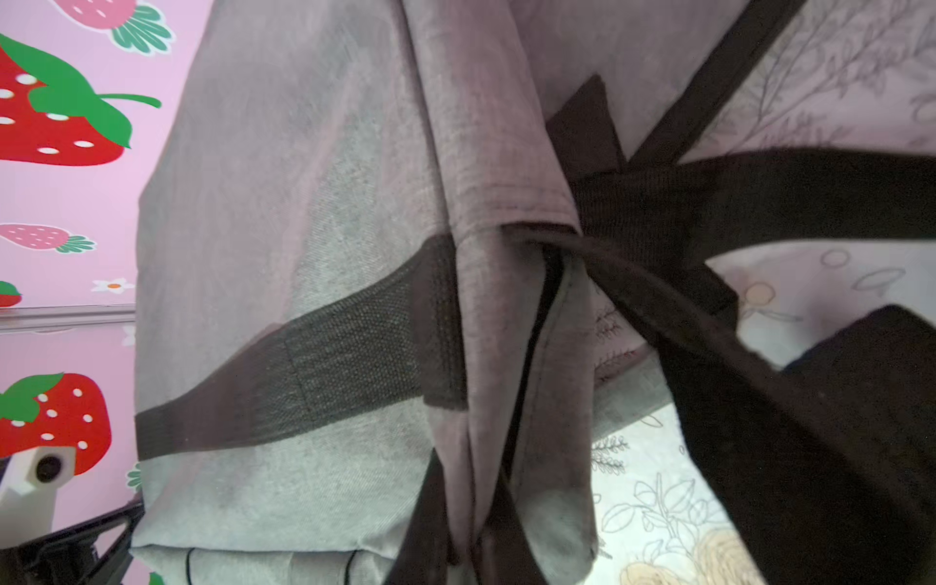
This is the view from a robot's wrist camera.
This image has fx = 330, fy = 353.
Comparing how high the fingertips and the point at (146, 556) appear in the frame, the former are higher.
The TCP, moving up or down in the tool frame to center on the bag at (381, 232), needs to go 5.6 centimeters up.
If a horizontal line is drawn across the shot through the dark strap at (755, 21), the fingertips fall below it.
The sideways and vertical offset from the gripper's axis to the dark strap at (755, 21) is 9.6 centimeters right and 11.3 centimeters up.
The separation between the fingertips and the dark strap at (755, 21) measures 16.5 centimeters.
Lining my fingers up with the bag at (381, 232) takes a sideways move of 2.7 centimeters left.
